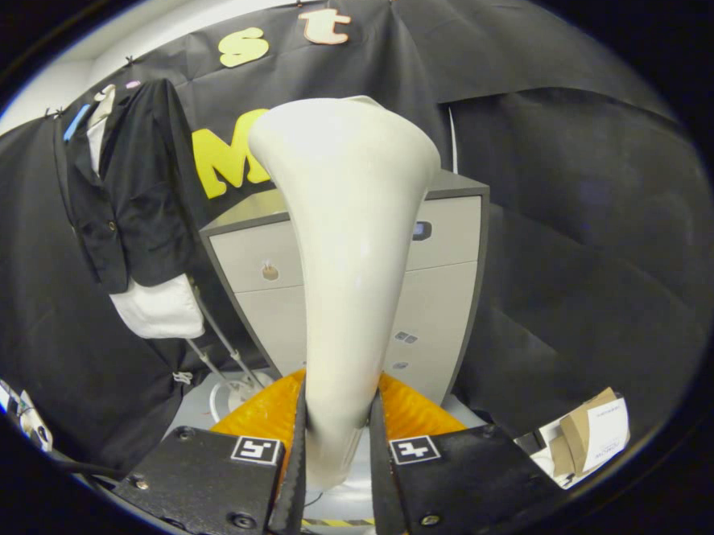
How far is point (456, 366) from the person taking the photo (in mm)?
212

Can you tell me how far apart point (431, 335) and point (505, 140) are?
10.42 inches

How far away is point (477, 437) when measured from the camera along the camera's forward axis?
59 mm

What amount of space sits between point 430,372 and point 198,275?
0.29 meters

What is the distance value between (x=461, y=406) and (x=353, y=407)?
0.979 feet

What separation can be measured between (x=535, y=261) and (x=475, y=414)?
0.25m

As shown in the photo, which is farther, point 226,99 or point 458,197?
point 226,99

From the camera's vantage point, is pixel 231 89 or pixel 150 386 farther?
pixel 150 386

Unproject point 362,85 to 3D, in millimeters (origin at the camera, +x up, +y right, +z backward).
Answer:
(263, 12, -247)

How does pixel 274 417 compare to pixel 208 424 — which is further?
pixel 208 424

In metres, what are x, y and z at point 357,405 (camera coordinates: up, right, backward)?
(-0.064, 0.001, -0.091)

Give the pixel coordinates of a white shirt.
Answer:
(158, 308)

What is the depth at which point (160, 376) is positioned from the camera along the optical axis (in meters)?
0.32

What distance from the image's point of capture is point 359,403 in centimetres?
9.2

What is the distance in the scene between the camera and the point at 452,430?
74mm

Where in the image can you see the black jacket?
(129, 187)

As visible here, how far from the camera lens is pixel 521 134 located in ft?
0.69

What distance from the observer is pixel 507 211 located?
271mm

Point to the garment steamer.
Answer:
(344, 240)

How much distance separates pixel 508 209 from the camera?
0.882ft
